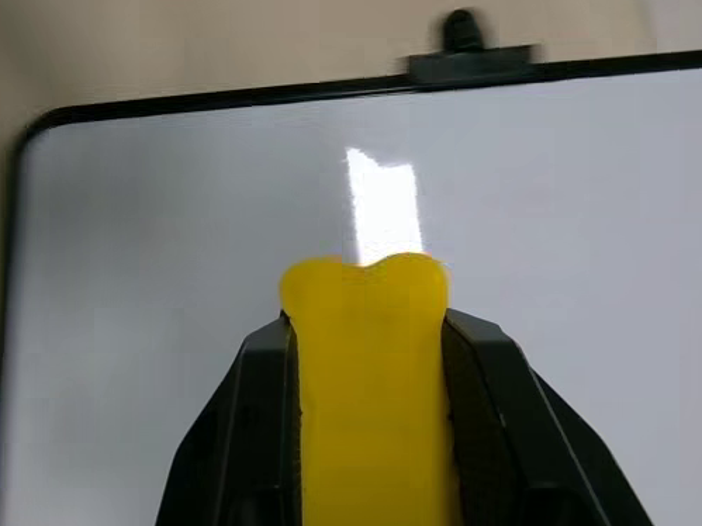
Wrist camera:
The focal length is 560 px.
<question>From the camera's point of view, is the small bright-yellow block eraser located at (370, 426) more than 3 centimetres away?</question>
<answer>Yes.</answer>
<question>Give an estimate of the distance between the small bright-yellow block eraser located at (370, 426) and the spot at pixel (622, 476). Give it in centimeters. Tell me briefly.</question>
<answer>About 3.5 centimetres, straight-line.</answer>
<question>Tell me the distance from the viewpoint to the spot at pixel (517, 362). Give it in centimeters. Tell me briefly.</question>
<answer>Its depth is about 8.0 centimetres.</answer>
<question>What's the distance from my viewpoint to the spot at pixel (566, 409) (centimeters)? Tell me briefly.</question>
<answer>I'd estimate 7.2 centimetres.</answer>
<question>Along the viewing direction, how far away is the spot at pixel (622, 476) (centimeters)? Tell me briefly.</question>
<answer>Depth: 6.6 centimetres.</answer>
